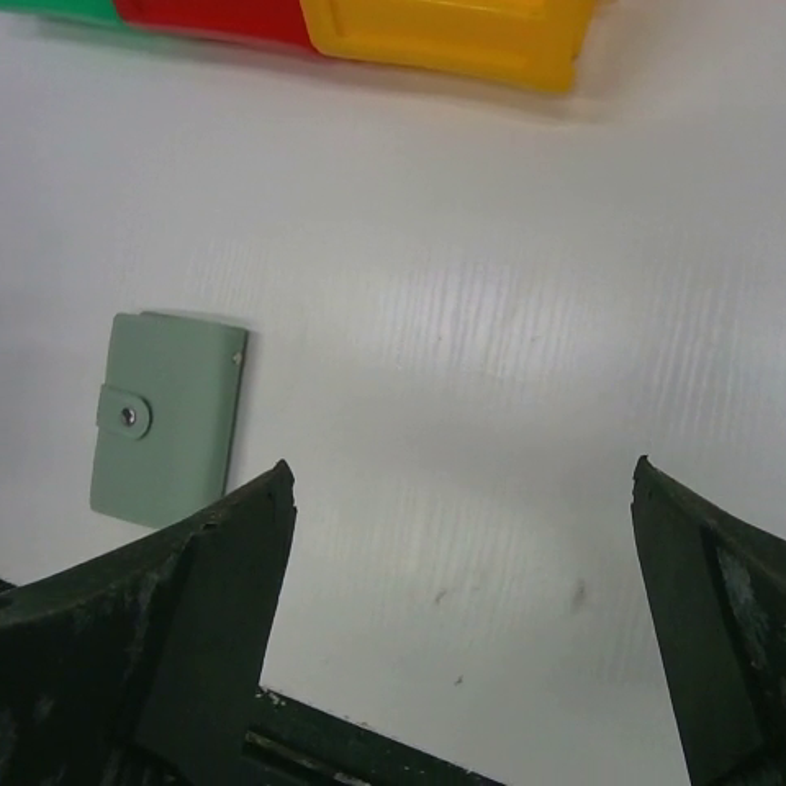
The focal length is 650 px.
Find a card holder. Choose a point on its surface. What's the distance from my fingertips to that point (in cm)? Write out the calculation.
Where the fingertips would meet: pixel (461, 481), depth ~ 14.9 cm
Card holder: pixel (167, 400), depth ~ 31.4 cm
Ahead = object depth - fingertip depth = 31.4 - 14.9 = 16.5 cm
Right of the fingertips ~ -15.1 cm
Down from the fingertips ~ -1.8 cm
Total distance = sqrt(ahead**2 + right**2 + down**2) = sqrt(16.5**2 + (-15.1)**2 + (-1.8)**2) = 22.4 cm
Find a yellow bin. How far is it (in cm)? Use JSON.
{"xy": [521, 41], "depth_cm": 24.1}
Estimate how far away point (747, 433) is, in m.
0.242
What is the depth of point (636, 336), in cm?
25.8
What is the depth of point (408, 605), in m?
0.285
